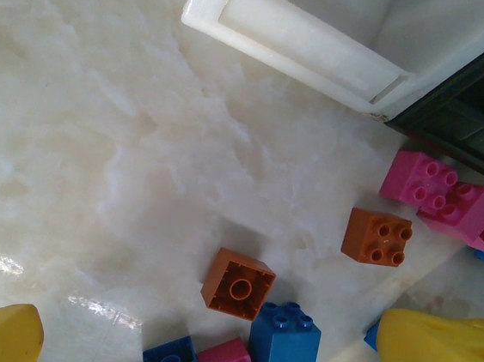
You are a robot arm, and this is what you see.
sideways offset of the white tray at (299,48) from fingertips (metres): 0.042 to the right
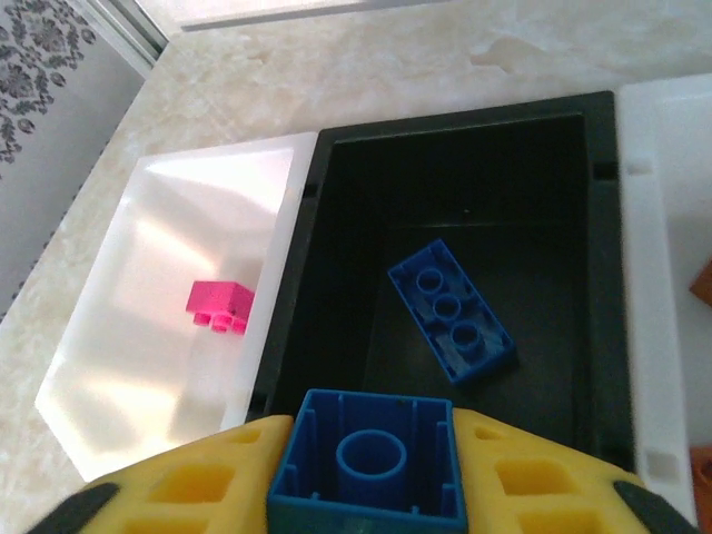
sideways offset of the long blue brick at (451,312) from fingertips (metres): 0.044 to the right
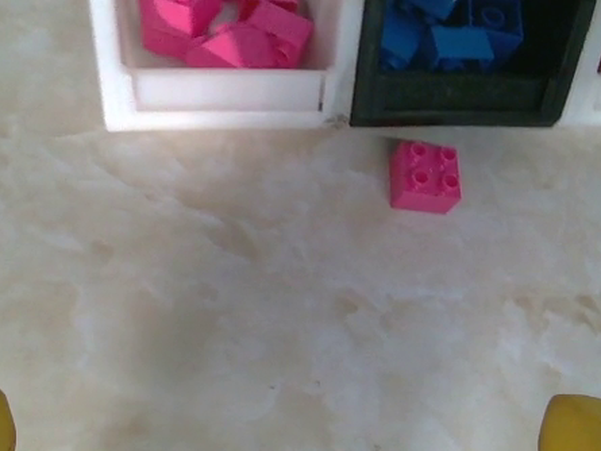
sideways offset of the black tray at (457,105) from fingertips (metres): 0.094 to the right
